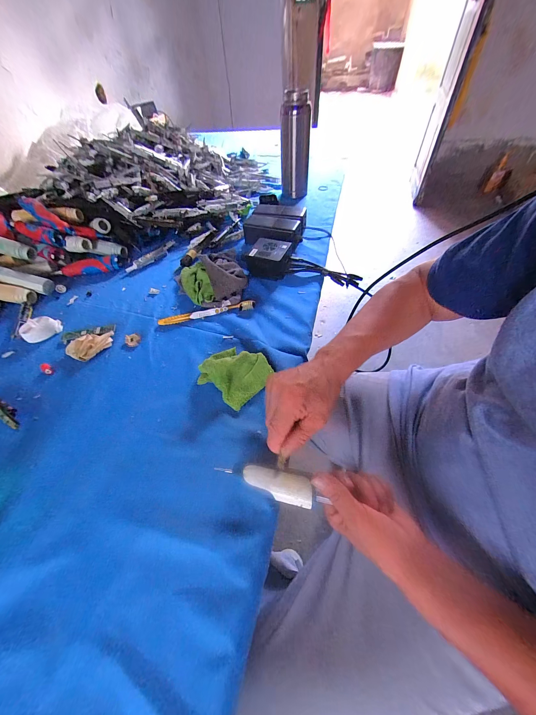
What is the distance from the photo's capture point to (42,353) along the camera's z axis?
1.481 ft

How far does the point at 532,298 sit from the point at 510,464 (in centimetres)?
16.3

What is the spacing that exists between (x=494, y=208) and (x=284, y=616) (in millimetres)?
2589

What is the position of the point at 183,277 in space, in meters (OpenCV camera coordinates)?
(-0.178, -0.168, 0.527)

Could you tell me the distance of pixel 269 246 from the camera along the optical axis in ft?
1.692

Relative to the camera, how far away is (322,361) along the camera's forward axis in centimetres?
31.0

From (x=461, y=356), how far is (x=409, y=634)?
107.1cm

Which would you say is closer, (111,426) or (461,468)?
(461,468)

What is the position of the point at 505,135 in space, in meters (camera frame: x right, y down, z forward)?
(1.489, -1.391, 1.571)

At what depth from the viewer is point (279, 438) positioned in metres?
0.274

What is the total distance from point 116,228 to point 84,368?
38.0 centimetres

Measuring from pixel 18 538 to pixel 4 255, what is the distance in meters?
0.597

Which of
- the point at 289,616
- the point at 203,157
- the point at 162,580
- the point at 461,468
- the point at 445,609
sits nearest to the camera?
the point at 445,609

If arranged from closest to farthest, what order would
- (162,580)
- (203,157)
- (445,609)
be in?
1. (445,609)
2. (162,580)
3. (203,157)

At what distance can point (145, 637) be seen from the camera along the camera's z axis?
0.236 meters

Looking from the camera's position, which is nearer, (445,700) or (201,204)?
(445,700)

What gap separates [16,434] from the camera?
0.354m

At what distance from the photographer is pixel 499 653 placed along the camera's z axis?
20.0 centimetres

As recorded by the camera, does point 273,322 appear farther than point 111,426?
Yes

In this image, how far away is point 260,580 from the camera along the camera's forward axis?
0.255 meters

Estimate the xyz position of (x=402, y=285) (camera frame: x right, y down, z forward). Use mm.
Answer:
(196, -105, 364)

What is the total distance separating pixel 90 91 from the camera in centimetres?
111.5

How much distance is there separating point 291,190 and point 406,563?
86.8 cm
